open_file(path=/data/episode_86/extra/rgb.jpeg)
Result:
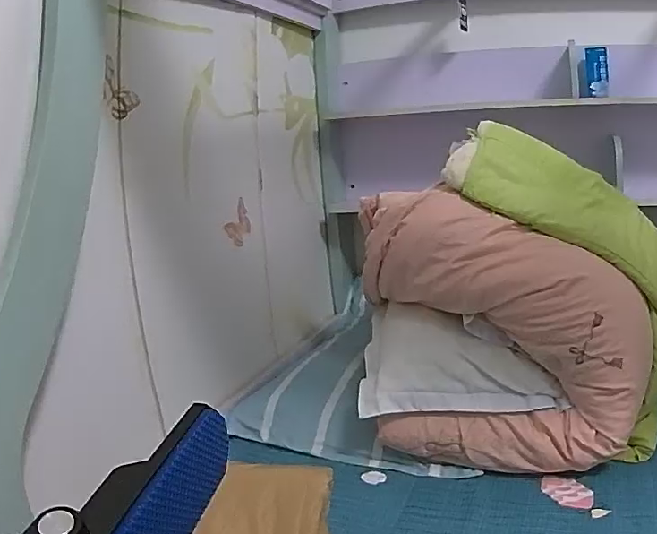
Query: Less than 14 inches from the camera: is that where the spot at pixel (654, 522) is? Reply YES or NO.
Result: NO.
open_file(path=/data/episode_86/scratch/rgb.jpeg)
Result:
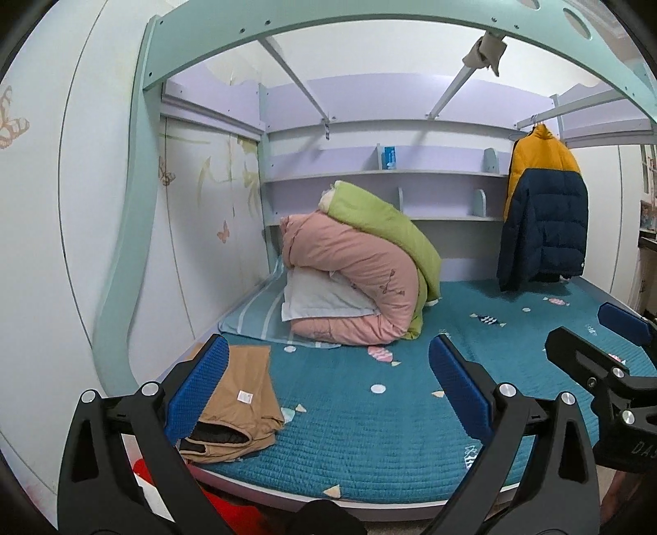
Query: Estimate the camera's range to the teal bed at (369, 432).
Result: 21.1 inches.
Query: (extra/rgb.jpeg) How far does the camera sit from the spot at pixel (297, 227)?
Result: 54.1 inches.
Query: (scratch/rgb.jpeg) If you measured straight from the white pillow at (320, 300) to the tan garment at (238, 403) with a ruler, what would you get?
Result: 19.8 inches.
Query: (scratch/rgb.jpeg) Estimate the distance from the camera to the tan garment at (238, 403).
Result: 18.7 inches.
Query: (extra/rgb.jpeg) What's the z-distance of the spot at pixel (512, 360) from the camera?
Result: 34.9 inches.
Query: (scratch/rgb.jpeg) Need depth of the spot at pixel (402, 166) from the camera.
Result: 49.3 inches.
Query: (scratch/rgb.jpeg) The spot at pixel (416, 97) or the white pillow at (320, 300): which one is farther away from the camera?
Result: The spot at pixel (416, 97).
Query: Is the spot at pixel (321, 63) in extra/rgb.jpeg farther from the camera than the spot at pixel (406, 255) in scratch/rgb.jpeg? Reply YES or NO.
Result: YES.
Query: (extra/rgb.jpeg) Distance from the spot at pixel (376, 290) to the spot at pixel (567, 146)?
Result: 24.4 inches.
